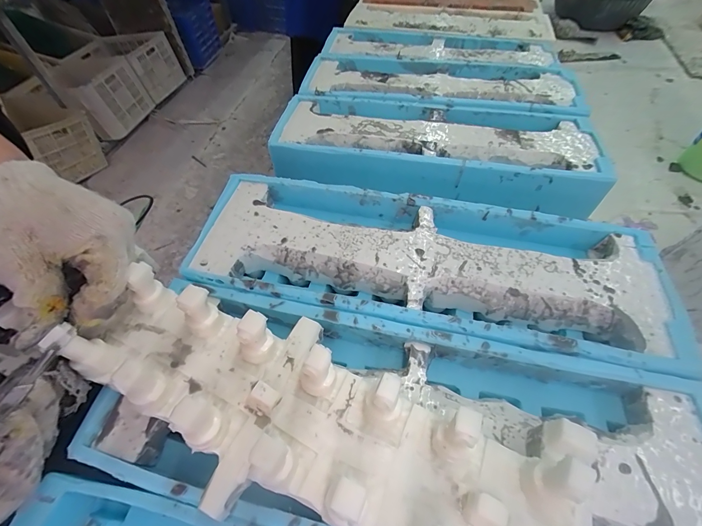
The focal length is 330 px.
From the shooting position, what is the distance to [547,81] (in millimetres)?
573

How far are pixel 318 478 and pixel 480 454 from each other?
108 mm

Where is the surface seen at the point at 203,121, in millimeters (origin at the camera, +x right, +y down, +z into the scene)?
(-1072, -1030, 2373)

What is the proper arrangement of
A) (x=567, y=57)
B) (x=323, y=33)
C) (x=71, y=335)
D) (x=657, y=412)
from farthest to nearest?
(x=323, y=33)
(x=567, y=57)
(x=657, y=412)
(x=71, y=335)

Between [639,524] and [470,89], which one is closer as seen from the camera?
[639,524]

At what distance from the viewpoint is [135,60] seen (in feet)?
7.276

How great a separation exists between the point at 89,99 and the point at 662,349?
2506 mm

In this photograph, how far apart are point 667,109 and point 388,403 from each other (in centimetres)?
95.9

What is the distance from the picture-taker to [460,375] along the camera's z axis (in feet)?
1.025

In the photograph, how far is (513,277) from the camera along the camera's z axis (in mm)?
321

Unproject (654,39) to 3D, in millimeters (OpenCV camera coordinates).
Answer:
(826, -610, 890)

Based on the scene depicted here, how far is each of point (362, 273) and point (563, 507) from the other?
0.227 metres

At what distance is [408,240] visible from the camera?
13.74 inches

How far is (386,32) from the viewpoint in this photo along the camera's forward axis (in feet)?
2.536

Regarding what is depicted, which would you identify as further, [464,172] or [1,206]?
[464,172]

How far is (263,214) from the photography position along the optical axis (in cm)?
37.4

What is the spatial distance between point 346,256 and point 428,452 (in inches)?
7.36

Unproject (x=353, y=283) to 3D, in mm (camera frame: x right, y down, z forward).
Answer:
(2, 21, 340)

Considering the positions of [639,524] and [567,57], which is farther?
[567,57]

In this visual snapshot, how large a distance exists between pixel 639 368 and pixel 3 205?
1.547 ft

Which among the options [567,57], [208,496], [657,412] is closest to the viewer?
[208,496]

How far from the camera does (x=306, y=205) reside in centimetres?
42.1

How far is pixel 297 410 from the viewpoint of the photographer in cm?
23.0
